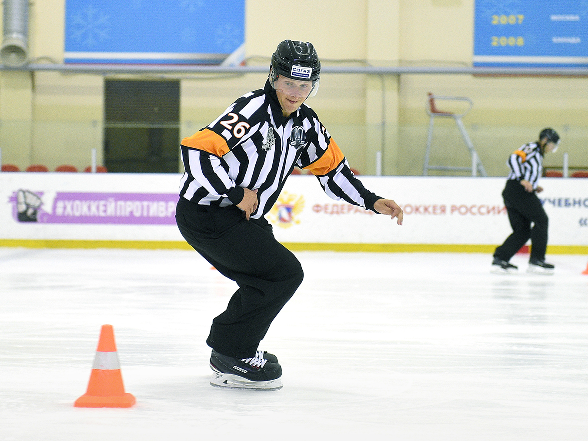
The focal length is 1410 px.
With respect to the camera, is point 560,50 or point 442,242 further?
point 560,50

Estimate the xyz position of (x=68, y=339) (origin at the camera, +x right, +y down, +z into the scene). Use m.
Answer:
(-1.07, 0.57, 6.73)

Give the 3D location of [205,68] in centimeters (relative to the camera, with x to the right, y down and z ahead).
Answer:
(-148, -256, 2370)

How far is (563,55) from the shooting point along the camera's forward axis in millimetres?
23555

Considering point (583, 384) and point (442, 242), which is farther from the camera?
point (442, 242)

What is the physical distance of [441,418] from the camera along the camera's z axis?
4.26 metres

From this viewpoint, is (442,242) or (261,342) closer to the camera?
(261,342)

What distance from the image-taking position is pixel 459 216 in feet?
59.7

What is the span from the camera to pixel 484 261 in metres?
16.1

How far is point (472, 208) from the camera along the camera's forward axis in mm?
18207

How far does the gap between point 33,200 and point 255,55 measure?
6.89 meters

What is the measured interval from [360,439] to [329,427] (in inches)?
9.3

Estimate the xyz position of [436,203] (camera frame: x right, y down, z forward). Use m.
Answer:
(1.84, -0.22, 18.22)

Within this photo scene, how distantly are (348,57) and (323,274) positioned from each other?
1164cm

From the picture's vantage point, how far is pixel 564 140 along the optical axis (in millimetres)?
20117

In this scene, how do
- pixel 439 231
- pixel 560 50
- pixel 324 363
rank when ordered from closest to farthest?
pixel 324 363 → pixel 439 231 → pixel 560 50

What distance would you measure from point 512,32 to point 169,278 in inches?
507

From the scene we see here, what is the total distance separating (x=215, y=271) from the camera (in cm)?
1327

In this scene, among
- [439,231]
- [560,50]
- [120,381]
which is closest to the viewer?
[120,381]

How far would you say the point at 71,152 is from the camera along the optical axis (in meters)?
19.4

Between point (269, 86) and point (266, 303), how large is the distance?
2.46 ft

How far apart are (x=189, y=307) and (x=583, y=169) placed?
11.1m

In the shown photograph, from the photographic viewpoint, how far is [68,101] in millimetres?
24415
